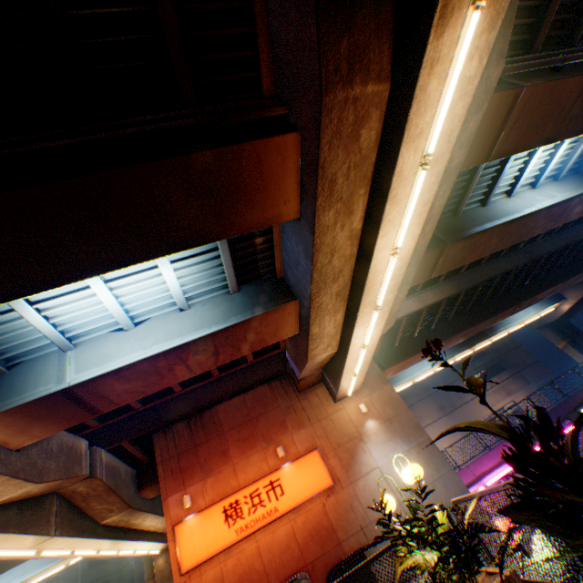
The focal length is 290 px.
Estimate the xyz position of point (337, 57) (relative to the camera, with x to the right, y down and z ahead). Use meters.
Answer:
(0.75, -3.82, 4.76)

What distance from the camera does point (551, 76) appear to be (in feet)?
28.2

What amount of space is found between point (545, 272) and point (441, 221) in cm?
2109

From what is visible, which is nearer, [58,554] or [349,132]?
[349,132]

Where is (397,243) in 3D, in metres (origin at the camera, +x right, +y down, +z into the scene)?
(2.83, -1.28, 7.79)

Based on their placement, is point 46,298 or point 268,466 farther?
point 268,466

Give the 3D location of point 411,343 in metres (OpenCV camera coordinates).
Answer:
(8.91, 3.89, 21.67)

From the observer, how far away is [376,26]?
15.7 feet

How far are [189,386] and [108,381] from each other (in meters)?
5.29

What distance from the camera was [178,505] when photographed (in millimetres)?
12555

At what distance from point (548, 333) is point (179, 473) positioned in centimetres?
4167

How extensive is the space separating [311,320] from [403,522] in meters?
5.93

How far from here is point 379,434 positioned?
14.3 metres

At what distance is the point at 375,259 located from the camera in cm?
786

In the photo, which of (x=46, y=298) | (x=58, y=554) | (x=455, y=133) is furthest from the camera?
(x=58, y=554)

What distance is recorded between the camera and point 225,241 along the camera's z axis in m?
8.64

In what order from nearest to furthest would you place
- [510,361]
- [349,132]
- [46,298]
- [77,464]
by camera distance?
1. [349,132]
2. [46,298]
3. [77,464]
4. [510,361]

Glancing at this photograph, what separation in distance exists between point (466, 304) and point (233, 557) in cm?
2196

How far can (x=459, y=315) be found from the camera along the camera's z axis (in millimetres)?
23328

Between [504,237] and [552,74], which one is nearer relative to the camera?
[552,74]

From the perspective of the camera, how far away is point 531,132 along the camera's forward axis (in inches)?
371

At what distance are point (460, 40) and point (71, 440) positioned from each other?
16.8m

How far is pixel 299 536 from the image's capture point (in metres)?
11.8
